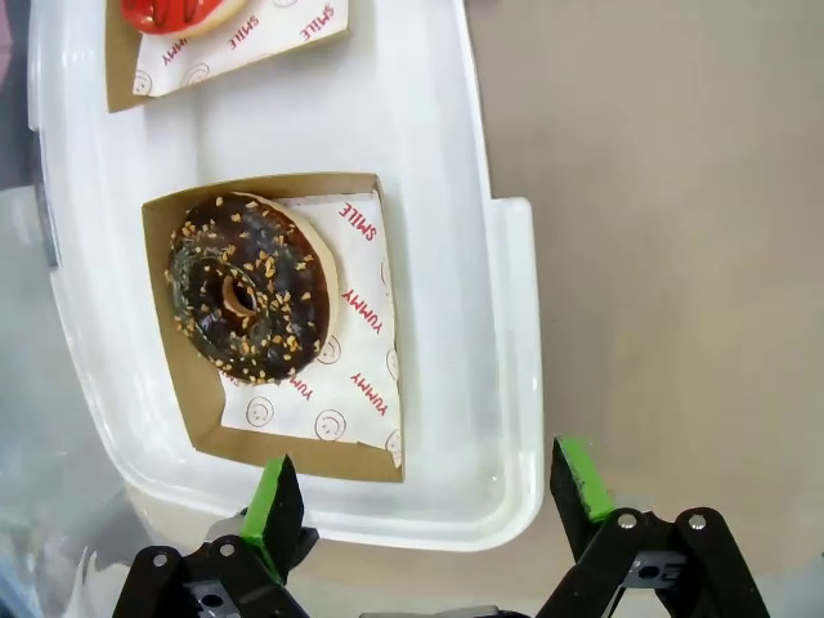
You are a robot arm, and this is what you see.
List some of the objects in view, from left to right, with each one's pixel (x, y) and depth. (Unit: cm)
1. brown cardboard tray: [197, 385], 24.6 cm
2. chocolate donut: [254, 285], 19.2 cm
3. white printed paper: [263, 28], 19.2 cm
4. white printed paper: [349, 393], 23.8 cm
5. white plastic tray: [395, 99], 19.1 cm

